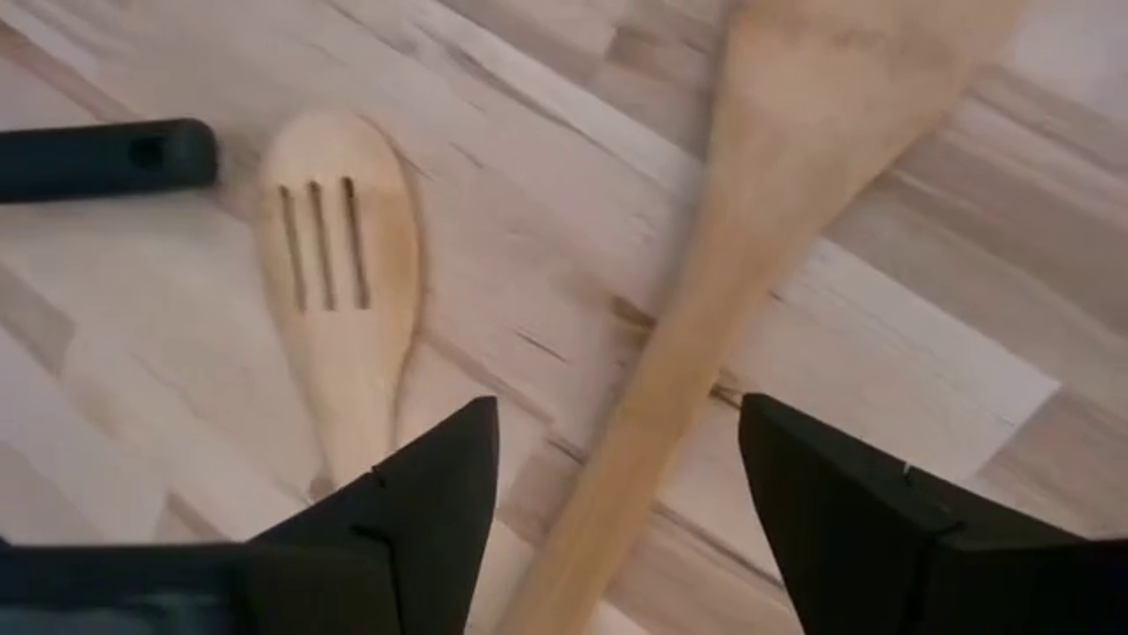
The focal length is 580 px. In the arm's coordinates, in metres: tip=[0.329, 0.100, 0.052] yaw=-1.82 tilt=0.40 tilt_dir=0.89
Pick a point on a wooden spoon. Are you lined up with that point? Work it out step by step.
Wooden spoon: at (339, 235)
Going straight down, the gripper lands at: (686, 344)
Offset right in the image ≈ -0.111 m
Offset up in the image ≈ 0.028 m
Image right, in the arm's axes = (cos(yaw), sin(yaw)) = (cos(-1.82), sin(-1.82)) = (-0.247, -0.969)
Image up, in the arm's axes = (-sin(yaw), cos(yaw)) = (0.969, -0.247)
Move = offset right × image right + offset up × image up = -0.111 × (-0.247, -0.969) + 0.028 × (0.969, -0.247) = (0.055, 0.101) m
Goal = tip + move = (0.329, 0.100) + (0.055, 0.101) = (0.384, 0.201) m
Distance to move = √(0.055² + 0.101²) = 0.115 m
Lined up (within 0.02 m)? 0.115 ≥ 0.02, so no
